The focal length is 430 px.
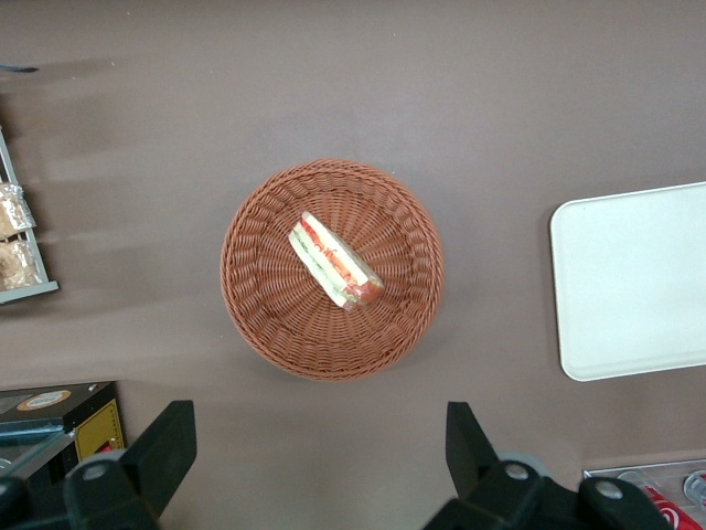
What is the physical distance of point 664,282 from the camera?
0.61 m

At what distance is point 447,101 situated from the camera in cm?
58.3

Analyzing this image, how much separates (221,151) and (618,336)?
631 millimetres

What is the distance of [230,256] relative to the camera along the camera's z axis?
558 mm

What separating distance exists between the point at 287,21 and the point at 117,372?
1.833ft

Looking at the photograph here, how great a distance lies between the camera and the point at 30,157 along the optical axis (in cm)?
59.6

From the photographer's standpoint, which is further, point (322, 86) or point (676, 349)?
point (676, 349)

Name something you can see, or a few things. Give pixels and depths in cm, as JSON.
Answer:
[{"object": "tray", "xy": [634, 282], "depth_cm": 61.4}, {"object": "basket", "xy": [254, 320], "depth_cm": 58.7}, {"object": "sandwich", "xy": [334, 262], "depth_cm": 51.0}]

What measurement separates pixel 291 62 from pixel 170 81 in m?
0.17

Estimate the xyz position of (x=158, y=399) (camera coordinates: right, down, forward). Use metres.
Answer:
(-0.299, 0.194, 0.643)

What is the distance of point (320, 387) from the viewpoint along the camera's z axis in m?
0.64

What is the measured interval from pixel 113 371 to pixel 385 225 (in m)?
0.46

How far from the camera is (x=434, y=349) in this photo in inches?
24.83

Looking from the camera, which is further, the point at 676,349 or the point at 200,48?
the point at 676,349

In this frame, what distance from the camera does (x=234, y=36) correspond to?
574 millimetres

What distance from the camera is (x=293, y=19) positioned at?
57.1cm

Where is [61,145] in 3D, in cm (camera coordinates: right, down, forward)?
(-41.2, -17.5, 59.4)

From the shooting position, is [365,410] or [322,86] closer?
[322,86]
